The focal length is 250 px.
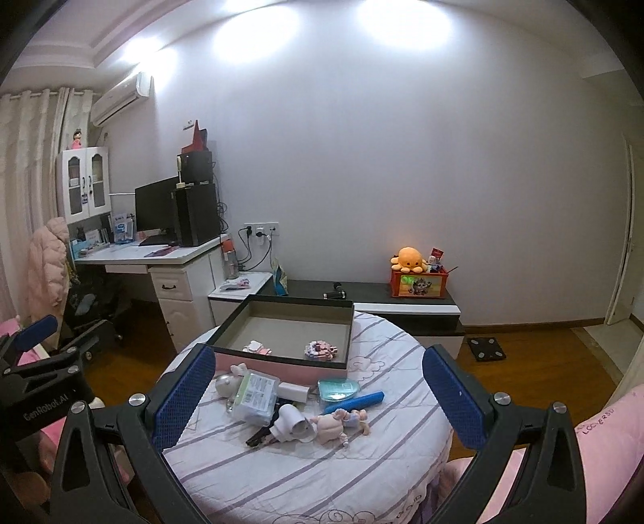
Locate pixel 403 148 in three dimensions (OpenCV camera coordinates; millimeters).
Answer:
(516, -758, 1273)

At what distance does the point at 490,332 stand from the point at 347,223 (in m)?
1.392

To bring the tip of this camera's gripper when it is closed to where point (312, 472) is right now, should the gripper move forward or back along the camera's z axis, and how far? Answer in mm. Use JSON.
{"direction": "forward", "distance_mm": 128}

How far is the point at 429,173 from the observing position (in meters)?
1.295

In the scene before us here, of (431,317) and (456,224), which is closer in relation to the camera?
(431,317)

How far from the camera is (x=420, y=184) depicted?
52.47 inches

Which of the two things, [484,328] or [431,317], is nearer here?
[431,317]

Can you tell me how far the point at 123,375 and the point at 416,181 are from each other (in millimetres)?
2315

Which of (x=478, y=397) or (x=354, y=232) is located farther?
(x=354, y=232)

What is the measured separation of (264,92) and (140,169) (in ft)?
4.169

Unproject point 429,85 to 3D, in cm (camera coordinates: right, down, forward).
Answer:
(69.8, -118.2, 107.9)

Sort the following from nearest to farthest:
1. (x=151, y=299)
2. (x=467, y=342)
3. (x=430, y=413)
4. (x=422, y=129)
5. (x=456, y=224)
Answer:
(x=430, y=413) → (x=422, y=129) → (x=456, y=224) → (x=467, y=342) → (x=151, y=299)

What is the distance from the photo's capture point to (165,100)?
136.1 centimetres

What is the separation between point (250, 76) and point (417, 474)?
1996 millimetres

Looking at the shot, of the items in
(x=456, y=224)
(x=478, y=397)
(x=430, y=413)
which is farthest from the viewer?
(x=456, y=224)

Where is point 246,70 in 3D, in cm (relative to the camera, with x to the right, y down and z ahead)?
(-48.3, -141.7, 122.1)

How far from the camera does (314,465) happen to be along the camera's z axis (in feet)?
0.880

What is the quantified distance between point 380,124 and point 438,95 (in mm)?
461

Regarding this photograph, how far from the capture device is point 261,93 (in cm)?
127.5

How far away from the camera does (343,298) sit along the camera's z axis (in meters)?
1.372

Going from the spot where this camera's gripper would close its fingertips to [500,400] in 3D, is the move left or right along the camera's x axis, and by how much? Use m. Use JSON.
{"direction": "right", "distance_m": 0.062}

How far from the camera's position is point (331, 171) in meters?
1.402

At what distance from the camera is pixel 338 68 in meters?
1.144

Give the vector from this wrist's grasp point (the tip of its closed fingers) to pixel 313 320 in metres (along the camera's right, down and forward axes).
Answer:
(-0.009, 0.075, 0.493)

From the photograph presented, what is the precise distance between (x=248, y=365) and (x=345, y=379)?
18.2 cm

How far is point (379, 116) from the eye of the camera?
1225 millimetres

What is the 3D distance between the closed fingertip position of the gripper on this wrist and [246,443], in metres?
0.277
